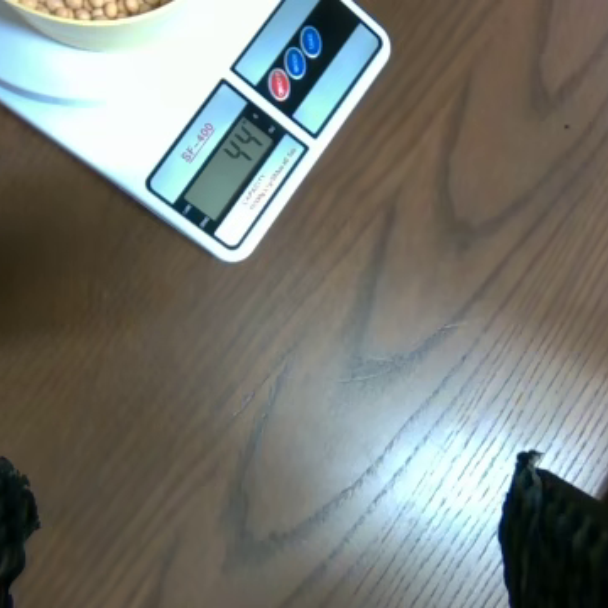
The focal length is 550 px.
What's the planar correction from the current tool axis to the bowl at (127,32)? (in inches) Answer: 2.3in to the left, then 2.9in up
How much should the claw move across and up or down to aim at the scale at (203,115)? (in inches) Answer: 1.3in to the left, then 1.4in up
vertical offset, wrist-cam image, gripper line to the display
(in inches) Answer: 0.9in up
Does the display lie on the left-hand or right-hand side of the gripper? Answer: left
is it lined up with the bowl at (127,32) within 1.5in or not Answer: no
